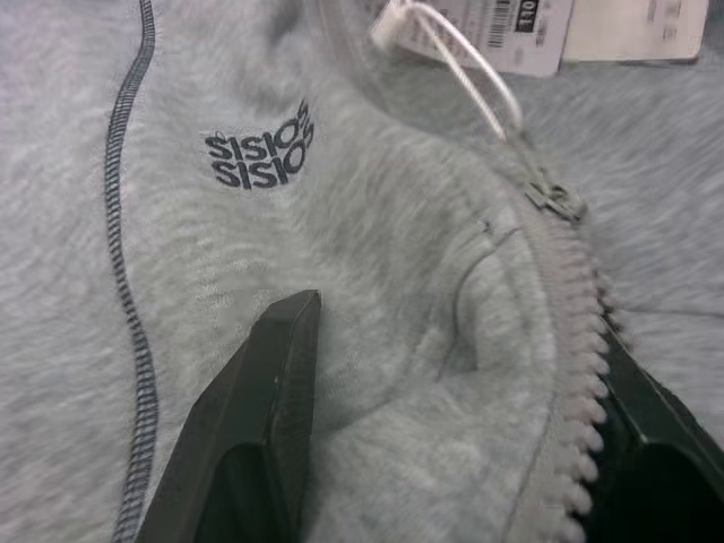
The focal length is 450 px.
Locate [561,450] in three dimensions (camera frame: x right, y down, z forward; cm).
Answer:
(2.8, 2.5, 6.2)

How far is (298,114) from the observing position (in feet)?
0.417

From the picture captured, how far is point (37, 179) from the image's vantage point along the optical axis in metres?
0.112

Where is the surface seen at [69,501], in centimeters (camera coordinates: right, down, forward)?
(-5.2, 4.1, 7.9)

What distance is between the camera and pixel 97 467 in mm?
82

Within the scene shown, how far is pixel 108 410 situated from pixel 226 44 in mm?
111

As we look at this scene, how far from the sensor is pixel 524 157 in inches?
4.05

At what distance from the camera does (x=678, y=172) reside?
0.336 ft

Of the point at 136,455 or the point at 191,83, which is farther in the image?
the point at 191,83

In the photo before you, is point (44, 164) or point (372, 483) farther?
point (44, 164)

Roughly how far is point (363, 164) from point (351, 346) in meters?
0.043

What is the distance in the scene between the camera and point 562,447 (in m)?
0.062

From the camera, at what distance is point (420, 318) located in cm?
9.3

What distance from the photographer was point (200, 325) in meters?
0.096

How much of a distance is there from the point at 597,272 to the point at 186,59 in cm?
13.0

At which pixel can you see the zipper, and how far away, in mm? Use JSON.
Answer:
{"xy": [561, 339], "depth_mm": 69}

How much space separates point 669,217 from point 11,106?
0.171m

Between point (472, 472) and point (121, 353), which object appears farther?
point (121, 353)
